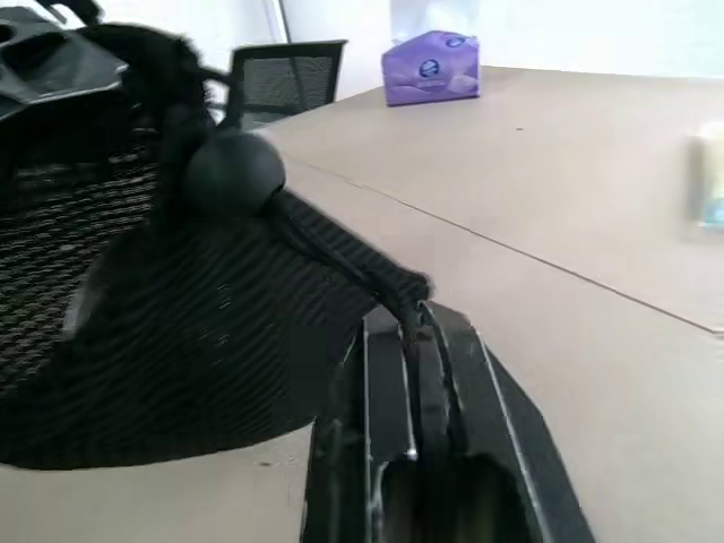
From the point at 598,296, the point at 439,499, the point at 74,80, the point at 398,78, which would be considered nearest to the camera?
the point at 439,499

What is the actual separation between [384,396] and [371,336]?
0.014 metres

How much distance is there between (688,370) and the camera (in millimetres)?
184

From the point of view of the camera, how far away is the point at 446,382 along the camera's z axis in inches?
2.62

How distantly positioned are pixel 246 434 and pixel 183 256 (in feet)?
0.186

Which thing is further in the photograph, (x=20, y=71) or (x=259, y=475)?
(x=259, y=475)

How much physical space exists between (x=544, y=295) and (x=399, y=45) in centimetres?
43.9

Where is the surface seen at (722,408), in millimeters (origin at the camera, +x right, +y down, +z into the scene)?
(139, 52, 167)

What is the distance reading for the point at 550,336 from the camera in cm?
21.3

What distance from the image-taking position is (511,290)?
0.245 m

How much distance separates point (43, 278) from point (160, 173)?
0.046 metres

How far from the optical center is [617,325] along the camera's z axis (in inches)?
8.33

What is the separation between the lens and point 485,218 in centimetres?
31.0

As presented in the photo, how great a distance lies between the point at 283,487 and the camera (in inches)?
6.67

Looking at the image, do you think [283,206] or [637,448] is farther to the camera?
[637,448]

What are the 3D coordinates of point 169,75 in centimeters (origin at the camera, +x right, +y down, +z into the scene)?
(-3.9, -4.1, 9.3)

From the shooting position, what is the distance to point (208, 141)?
90mm

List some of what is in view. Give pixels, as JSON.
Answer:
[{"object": "round cord bead", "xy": [233, 170]}, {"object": "thin cord", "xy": [339, 251]}]
